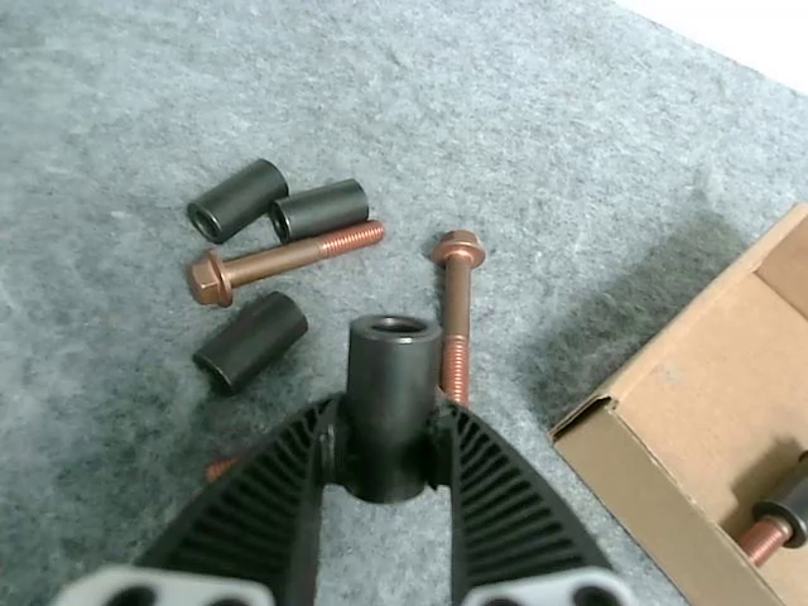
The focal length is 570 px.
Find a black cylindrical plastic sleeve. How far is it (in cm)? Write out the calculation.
Position in the image: (229, 207)
Edges: (196, 229), (279, 171)
Span in pixels = √((279 − 196)² + (229 − 171)²) = 101 px
True span ≈ 3.6 cm
Depth = focal length × true span ÷ span in pixels = 570 × 3.6 ÷ 101 = 20.3 cm
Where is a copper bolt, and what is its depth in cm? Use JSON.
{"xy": [215, 277], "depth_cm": 18.2}
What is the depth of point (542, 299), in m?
0.227
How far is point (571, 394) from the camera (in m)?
0.207
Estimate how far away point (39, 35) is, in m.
0.234
